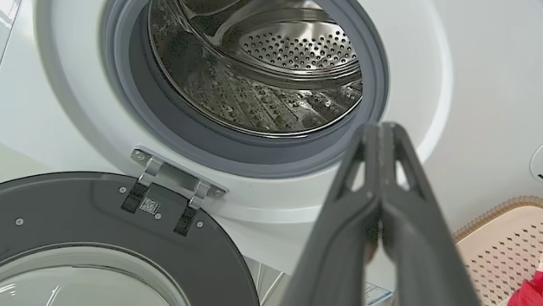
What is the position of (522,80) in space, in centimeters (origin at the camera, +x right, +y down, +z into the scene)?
(28.5, -8.2, 44.1)

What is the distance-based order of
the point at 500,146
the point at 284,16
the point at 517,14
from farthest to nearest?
the point at 284,16, the point at 500,146, the point at 517,14

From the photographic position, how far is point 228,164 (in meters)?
0.663

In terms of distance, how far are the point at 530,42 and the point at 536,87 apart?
6.5cm

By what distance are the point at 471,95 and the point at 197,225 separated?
423 mm

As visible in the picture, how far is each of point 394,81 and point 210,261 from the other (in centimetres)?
36.3

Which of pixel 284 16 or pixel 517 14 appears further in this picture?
pixel 284 16

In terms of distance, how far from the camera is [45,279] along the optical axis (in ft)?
1.880

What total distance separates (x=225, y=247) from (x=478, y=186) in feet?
1.239

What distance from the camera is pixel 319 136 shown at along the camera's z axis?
0.654 m

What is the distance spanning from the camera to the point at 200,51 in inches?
35.80

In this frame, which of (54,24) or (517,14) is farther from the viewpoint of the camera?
(54,24)

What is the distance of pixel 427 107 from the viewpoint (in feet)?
1.680

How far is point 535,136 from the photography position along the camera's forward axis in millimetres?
493

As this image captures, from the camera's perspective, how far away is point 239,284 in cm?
66.4

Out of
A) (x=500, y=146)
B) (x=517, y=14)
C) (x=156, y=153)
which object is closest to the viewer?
(x=517, y=14)

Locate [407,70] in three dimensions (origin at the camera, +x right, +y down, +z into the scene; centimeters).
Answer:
(15.8, -9.7, 48.5)

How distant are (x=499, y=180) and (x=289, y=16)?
528mm

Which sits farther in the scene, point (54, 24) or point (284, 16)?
point (284, 16)

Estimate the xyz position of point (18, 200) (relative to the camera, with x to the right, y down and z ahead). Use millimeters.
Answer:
(-295, 54, 591)

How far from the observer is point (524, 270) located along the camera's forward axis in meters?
0.564

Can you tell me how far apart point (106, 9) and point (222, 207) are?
1.114 feet

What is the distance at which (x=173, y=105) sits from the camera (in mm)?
654
